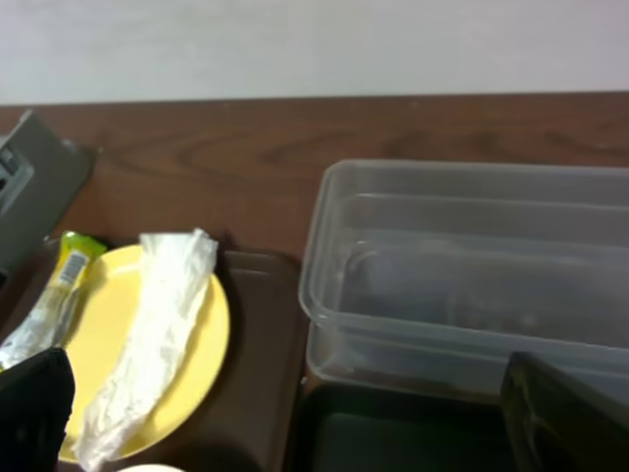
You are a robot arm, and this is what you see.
Aligning the claw with the brown serving tray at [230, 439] in the end effector's frame takes 3.9 cm left and 20.0 cm down.
The lateral correction needed for the white napkin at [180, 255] is to the left.
In this image, the depth of the brown serving tray is roughly 31.7 cm.
The gripper's remaining advance to be level with the yellow plate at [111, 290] is 27.4 cm.
